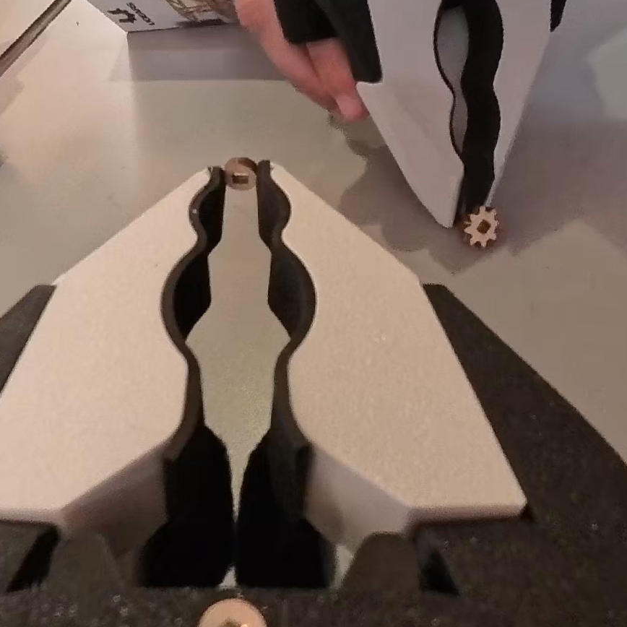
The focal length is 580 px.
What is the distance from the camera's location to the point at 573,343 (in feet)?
0.616

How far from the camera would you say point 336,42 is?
185 millimetres

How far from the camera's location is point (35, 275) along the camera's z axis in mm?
255

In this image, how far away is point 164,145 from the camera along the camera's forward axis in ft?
0.951

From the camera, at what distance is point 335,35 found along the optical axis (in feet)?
0.589

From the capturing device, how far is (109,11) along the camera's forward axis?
34.7 cm
